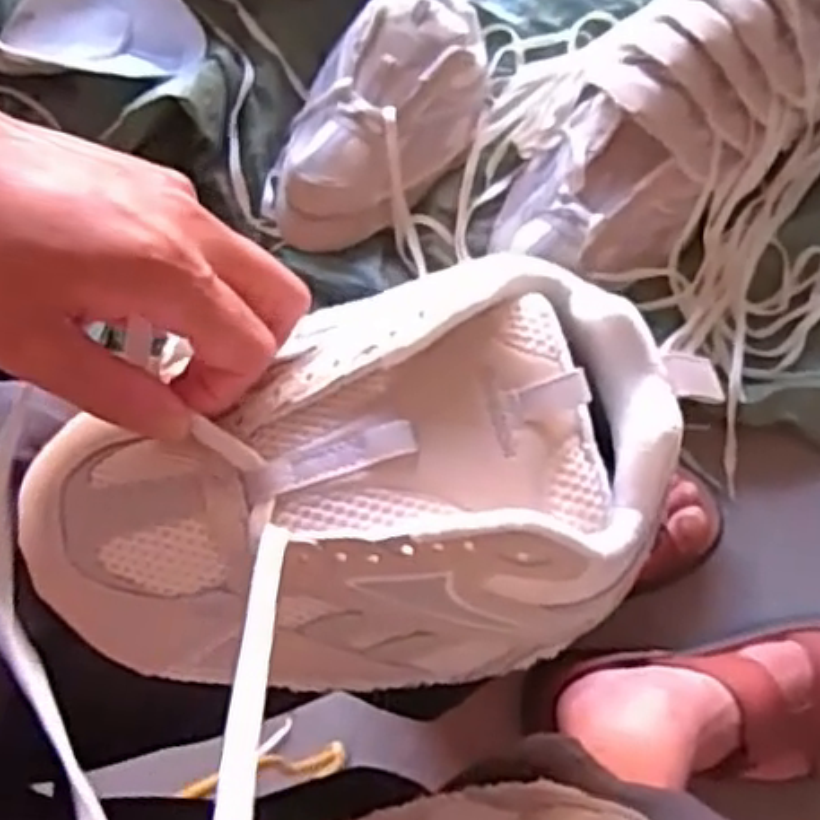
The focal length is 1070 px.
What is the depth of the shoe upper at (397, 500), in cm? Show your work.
Edges: (30, 584), (694, 362)
Physical size ≈ 23.3 cm
Apparent size = sqrt((694 - 30)^2 + (584 - 362)^2) = 700 px
Distance from the camera = focal length * physical size / apparent size = 1070 * 23.3 / 700 = 35.6 cm
